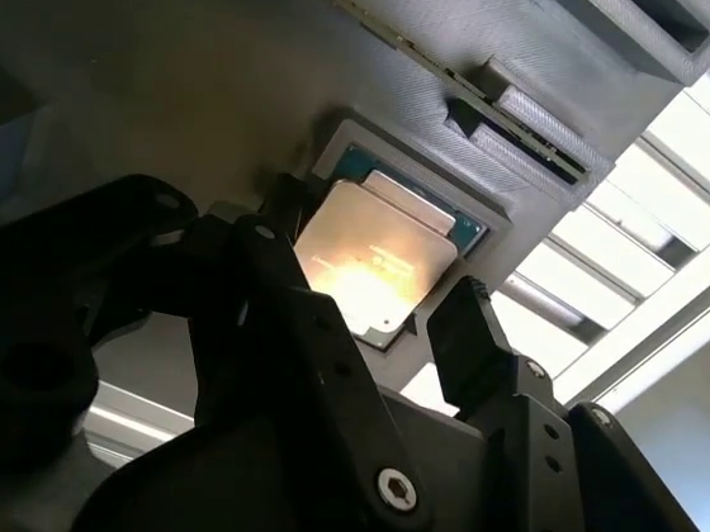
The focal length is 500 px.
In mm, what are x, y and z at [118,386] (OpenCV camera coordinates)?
(-89, 46, 187)

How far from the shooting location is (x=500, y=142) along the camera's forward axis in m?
0.12

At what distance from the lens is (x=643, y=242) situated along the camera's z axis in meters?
0.17

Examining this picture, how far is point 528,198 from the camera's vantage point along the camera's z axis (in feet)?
0.49

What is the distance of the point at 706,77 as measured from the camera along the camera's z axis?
0.461ft

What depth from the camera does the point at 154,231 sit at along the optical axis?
96 mm

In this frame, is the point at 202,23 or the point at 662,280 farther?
the point at 662,280

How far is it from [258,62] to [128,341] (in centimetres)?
10.6

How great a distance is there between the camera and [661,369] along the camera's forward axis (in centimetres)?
19.5

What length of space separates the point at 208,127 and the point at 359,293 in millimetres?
65

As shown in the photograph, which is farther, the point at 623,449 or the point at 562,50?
the point at 562,50

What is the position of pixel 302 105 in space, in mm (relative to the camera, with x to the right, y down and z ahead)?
(-14, -43, 135)

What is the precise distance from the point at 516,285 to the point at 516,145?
6.9 cm

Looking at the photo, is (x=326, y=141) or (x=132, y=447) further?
(x=132, y=447)

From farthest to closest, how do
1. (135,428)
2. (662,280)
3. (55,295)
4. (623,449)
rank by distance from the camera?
1. (135,428)
2. (662,280)
3. (623,449)
4. (55,295)

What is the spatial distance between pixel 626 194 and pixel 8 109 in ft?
0.59

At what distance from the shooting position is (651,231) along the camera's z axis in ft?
0.54

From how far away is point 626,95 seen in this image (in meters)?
0.14

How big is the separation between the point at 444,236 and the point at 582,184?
0.125ft

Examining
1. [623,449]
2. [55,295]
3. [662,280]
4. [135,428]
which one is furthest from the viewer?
[135,428]

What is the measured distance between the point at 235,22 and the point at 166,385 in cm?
12.9

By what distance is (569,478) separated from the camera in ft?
0.27

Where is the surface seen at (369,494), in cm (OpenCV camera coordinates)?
(0.2, 2.8, 6.0)
